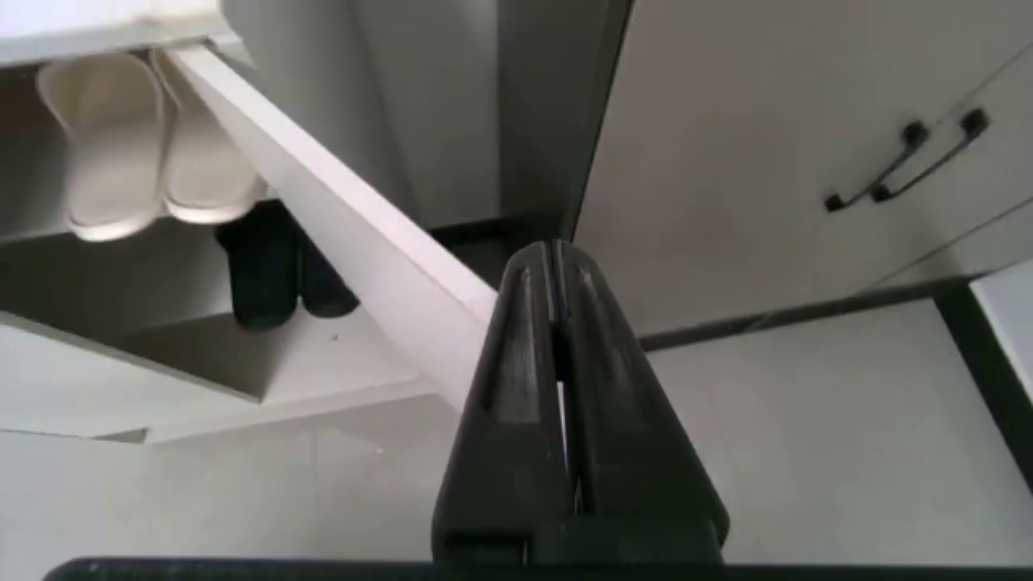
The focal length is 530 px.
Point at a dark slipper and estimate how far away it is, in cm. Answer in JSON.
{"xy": [255, 239], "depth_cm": 62.6}
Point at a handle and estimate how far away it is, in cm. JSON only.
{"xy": [883, 194], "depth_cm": 47.6}
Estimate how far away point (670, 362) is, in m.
1.002
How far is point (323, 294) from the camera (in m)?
0.613
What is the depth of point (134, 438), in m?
0.905
